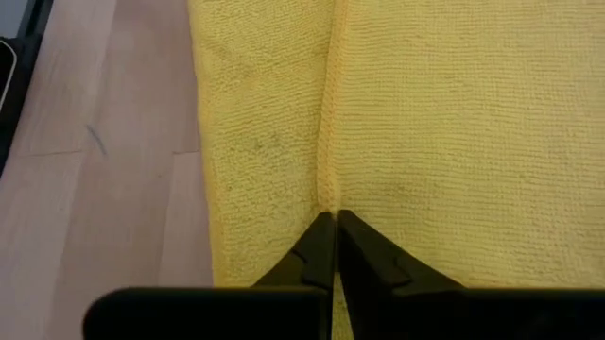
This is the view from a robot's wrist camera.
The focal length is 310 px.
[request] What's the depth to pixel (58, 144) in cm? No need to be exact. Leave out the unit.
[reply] 13
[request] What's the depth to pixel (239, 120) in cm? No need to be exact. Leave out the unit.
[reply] 12
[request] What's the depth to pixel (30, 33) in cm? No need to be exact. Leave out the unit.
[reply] 15
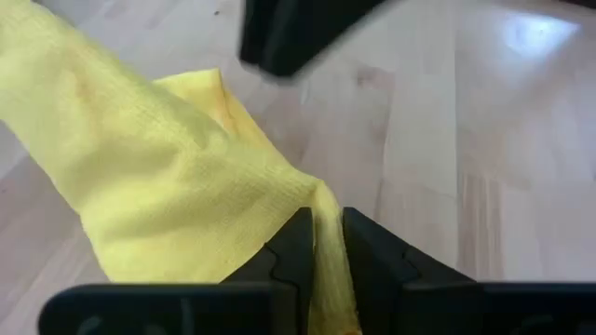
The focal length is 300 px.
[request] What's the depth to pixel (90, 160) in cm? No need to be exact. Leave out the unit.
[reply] 12
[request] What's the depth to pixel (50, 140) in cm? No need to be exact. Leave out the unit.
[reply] 12
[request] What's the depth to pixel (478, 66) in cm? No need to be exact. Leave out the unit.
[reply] 25
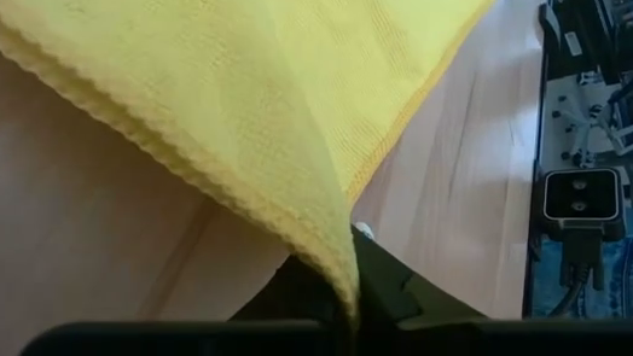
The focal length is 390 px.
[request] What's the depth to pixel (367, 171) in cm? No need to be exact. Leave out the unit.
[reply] 15
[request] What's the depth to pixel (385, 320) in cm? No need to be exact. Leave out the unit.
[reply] 6
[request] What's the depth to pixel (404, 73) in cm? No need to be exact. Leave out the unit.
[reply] 18
